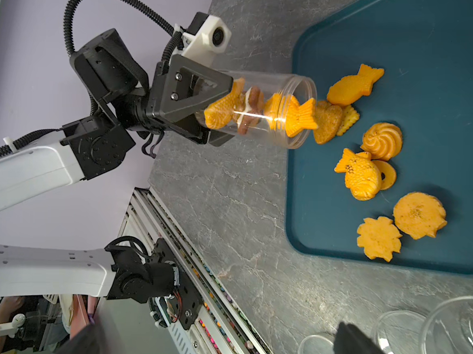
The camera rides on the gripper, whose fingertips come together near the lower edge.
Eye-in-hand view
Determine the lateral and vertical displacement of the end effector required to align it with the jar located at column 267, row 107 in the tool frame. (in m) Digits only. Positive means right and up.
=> 0.045, 0.037
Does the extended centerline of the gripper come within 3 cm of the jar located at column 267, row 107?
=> nope
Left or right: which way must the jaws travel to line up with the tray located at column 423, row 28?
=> right
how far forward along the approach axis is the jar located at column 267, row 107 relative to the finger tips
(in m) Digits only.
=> 0.194
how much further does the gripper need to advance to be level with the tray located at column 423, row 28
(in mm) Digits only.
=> 278
